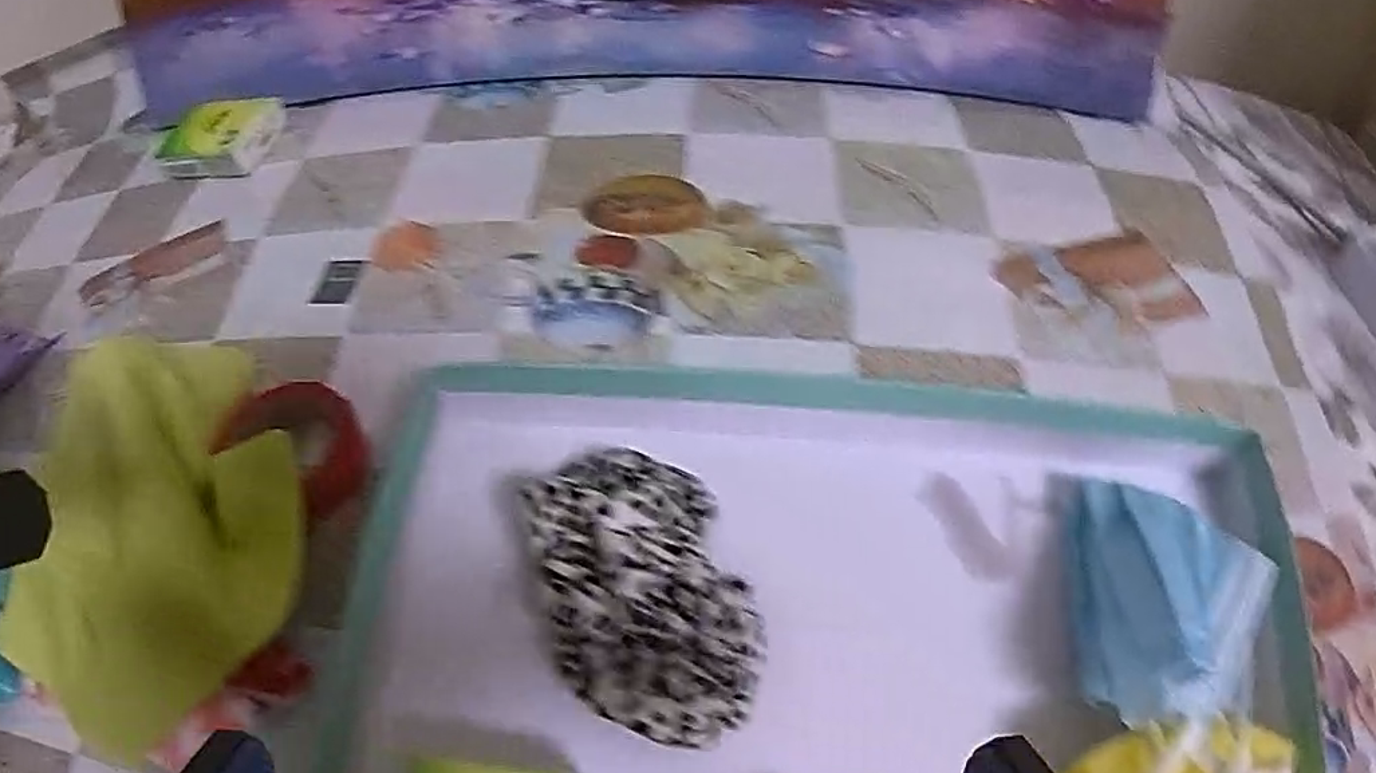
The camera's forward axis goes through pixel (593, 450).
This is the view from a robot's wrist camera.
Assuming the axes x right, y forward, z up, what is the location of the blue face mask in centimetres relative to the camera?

(15.3, 19.2, -2.8)

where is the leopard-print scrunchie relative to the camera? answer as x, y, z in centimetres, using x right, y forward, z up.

(0.7, 21.2, -2.6)

